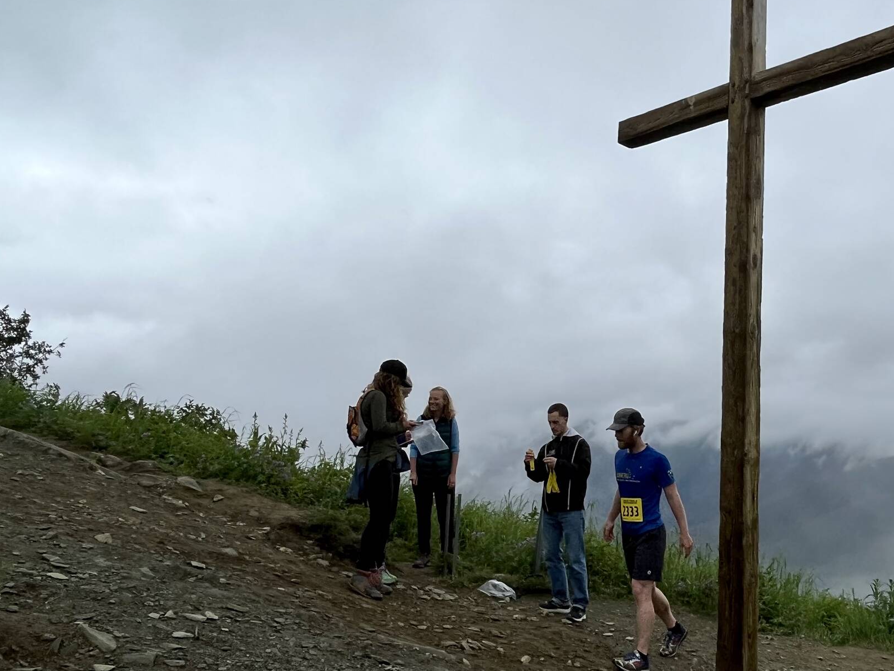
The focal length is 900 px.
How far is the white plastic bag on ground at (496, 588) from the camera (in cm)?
921.1
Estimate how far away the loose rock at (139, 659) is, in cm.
524.6
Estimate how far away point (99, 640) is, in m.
5.340
